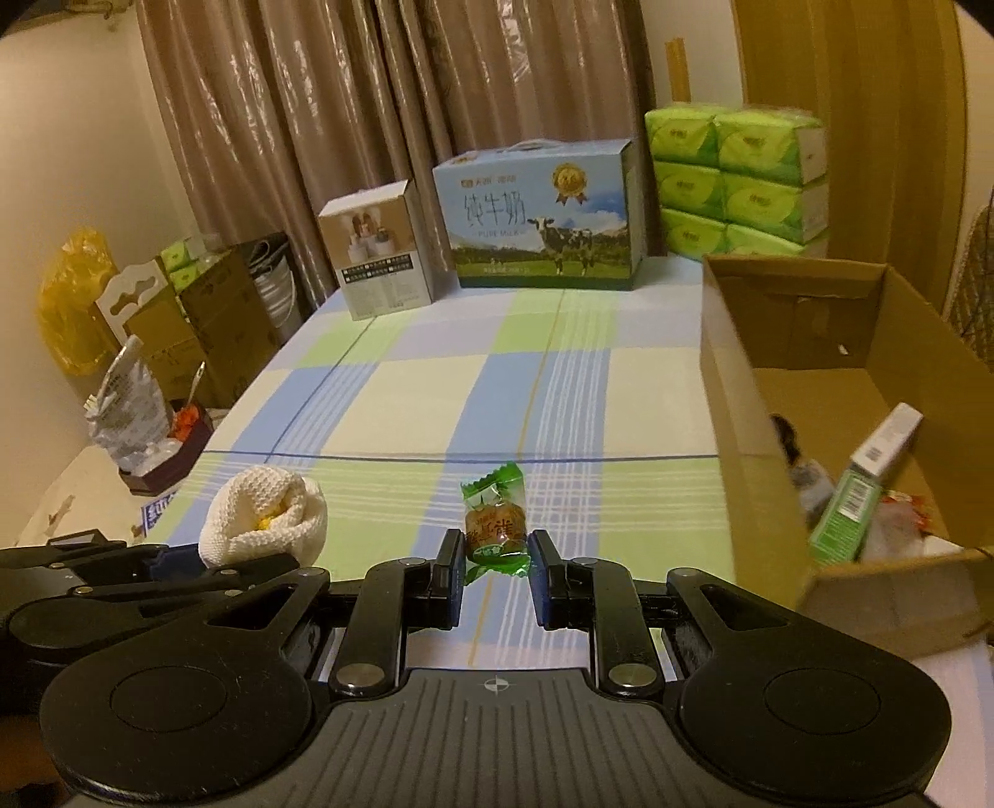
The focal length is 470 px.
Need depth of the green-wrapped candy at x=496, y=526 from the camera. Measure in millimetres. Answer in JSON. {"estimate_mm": 143}
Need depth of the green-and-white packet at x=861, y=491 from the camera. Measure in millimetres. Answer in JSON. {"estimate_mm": 243}
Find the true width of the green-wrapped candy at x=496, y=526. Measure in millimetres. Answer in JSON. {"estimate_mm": 20}
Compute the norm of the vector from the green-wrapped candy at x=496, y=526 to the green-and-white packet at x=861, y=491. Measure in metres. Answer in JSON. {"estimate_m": 0.268}
